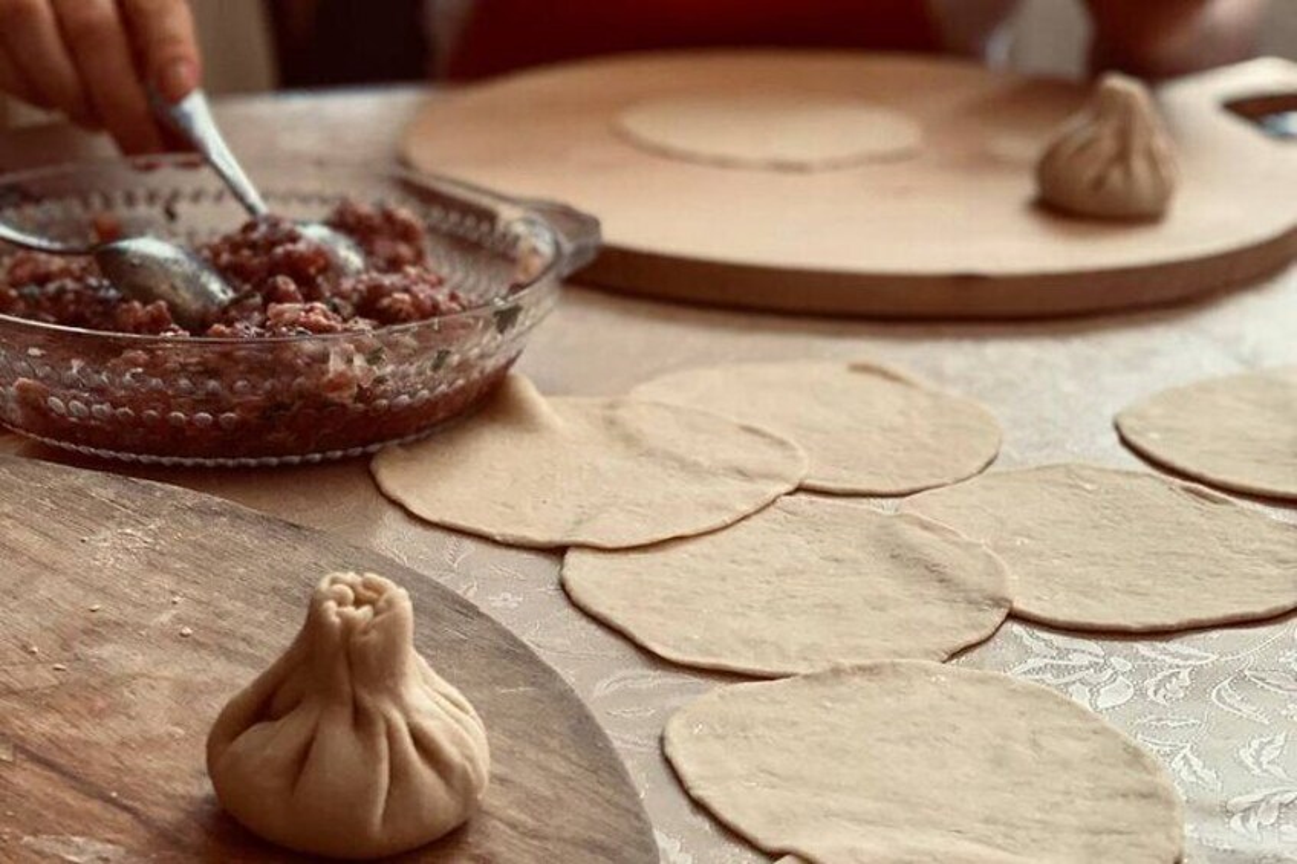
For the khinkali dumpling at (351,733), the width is 63 mm.
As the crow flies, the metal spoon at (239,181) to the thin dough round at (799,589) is 276 mm.
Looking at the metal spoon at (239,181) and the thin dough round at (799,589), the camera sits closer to the thin dough round.
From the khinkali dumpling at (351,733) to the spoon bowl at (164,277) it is 230 mm.
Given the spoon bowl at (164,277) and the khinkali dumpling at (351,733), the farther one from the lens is the spoon bowl.
